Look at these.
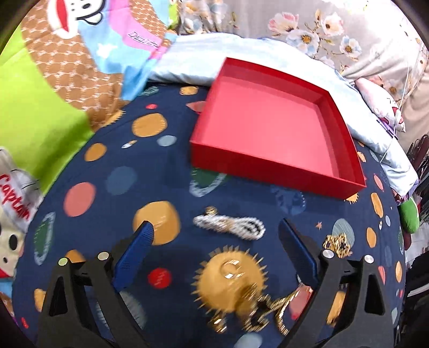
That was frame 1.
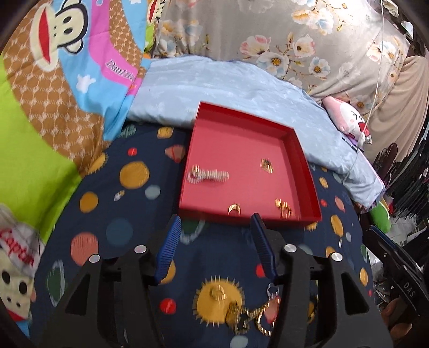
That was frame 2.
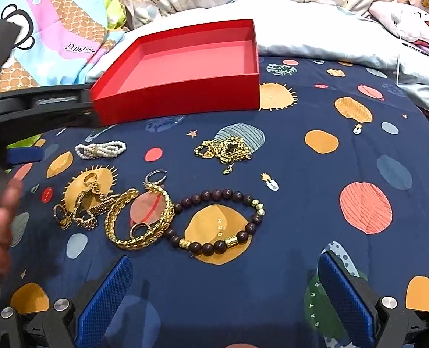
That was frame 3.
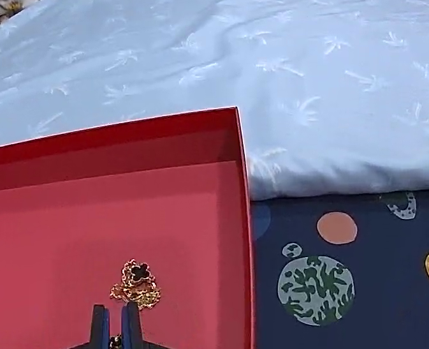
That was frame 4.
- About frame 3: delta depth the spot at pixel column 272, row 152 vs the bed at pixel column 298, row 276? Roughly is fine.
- 79 millimetres
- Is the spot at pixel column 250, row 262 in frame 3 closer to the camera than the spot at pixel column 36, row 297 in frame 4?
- Yep
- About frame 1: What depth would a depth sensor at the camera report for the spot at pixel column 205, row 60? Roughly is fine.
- 364 millimetres
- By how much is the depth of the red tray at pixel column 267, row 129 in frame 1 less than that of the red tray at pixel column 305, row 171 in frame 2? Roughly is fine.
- 63 millimetres
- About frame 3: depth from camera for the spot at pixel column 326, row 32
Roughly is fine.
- 476 millimetres
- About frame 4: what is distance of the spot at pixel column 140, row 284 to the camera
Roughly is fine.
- 234 millimetres
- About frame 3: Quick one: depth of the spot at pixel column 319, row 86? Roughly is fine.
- 288 millimetres
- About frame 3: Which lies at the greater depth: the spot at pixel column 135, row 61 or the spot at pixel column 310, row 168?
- The spot at pixel column 135, row 61
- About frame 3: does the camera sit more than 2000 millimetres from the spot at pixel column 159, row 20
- Nope
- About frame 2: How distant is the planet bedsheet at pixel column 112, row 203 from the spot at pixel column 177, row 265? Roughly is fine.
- 133 millimetres
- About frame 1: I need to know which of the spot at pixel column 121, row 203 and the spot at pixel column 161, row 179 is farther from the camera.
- The spot at pixel column 161, row 179
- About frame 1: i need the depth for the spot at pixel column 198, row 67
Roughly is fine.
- 327 millimetres
